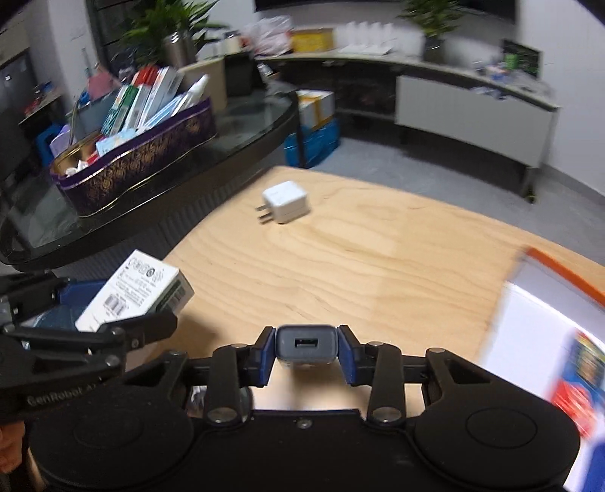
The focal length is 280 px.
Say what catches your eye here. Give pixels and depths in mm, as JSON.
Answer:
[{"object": "round pale wooden table", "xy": [379, 258], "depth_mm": 268}, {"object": "white cube plug adapter", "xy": [286, 201], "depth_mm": 297}, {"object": "small dark grey USB charger", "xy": [307, 345], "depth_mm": 121}]

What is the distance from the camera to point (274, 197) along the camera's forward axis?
30.3 cm

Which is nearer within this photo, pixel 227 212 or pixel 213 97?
pixel 227 212

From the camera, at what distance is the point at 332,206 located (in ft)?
1.08

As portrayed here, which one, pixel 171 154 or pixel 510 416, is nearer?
pixel 510 416

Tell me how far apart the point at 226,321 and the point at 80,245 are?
0.21 meters

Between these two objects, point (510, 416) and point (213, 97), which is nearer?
point (510, 416)

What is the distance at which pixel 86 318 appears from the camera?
0.14m

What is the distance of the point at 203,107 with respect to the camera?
32.8 centimetres

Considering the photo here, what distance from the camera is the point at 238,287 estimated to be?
0.26 m

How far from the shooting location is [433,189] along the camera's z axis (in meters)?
0.97

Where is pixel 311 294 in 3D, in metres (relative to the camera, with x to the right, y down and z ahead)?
(0.007, 0.026, 0.248)

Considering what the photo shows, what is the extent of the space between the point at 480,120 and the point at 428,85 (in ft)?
0.73

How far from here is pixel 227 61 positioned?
18.38 inches

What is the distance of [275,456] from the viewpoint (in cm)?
4.5

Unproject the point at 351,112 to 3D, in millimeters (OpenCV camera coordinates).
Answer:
(213, -685, 1131)

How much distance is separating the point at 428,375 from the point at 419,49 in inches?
58.77

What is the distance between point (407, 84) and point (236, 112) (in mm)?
732
